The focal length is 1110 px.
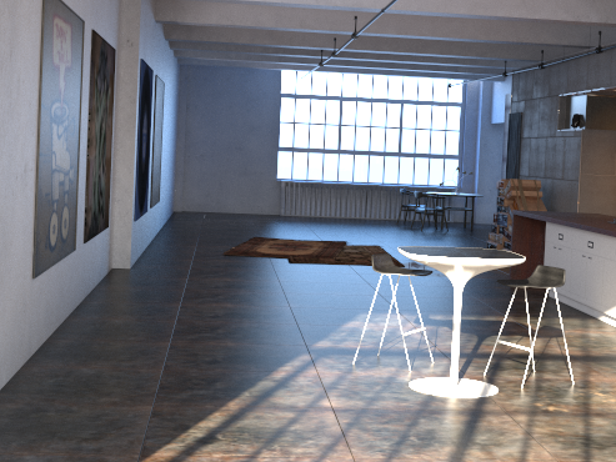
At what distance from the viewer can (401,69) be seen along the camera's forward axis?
23.7 metres

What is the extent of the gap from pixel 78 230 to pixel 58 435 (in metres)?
4.72

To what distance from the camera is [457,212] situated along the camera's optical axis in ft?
90.8

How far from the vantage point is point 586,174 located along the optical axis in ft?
55.6

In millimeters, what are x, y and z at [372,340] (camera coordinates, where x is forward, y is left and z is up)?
(9524, -561, -937)

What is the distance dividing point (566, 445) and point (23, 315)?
3.83 m

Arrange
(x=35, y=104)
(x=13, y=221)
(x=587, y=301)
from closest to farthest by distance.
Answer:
(x=13, y=221) < (x=35, y=104) < (x=587, y=301)

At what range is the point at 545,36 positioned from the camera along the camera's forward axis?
17193mm

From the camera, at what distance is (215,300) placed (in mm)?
11610

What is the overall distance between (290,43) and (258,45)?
2.07ft

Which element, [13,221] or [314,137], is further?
[314,137]

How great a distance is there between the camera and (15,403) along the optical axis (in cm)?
675

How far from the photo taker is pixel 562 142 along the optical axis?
17841mm

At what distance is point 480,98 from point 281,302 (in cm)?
1680

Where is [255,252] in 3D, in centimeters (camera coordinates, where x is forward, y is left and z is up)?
(1684, 79, -33)

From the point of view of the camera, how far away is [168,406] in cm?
683

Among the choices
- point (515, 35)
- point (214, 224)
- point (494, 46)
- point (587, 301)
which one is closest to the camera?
point (587, 301)

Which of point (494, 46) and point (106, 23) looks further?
point (494, 46)

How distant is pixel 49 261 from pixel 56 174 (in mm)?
721

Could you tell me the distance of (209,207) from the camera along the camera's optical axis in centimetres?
2718

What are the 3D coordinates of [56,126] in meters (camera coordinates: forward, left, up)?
(8.89, 2.00, 0.83)

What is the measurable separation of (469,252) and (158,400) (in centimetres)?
232
